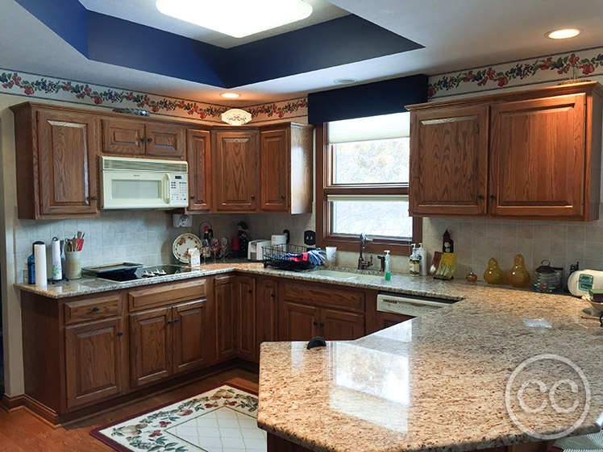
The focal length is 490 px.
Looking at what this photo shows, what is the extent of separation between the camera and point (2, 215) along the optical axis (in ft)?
11.3

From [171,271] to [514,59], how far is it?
2993mm

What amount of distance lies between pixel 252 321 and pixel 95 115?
2.01 metres

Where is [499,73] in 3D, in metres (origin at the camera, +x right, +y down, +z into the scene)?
(1.34, -1.03, 3.33)

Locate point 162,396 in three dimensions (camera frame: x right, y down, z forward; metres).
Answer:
(-1.04, 1.28, 3.70)

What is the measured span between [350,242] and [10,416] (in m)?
2.81

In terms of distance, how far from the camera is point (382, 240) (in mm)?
4020

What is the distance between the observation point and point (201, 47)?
150 inches

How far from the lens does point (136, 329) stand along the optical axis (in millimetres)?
3543

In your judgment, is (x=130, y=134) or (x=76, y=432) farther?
(x=130, y=134)

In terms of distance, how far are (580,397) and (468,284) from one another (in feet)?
6.28

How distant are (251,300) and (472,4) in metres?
2.75

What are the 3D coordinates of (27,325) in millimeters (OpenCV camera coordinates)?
(-1927, 704, 3463)

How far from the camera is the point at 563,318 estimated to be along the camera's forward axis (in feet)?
7.97

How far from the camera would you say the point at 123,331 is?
347 centimetres

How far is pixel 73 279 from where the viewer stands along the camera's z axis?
3592 mm

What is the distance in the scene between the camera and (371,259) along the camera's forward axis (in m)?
4.03

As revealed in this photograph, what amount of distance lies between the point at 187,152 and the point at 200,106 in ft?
2.30

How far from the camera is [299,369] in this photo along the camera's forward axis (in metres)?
1.74

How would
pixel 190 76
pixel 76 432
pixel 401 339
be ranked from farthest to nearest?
pixel 190 76
pixel 76 432
pixel 401 339

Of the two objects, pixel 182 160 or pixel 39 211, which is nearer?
pixel 39 211

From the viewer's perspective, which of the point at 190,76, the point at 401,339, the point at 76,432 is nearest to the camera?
the point at 401,339
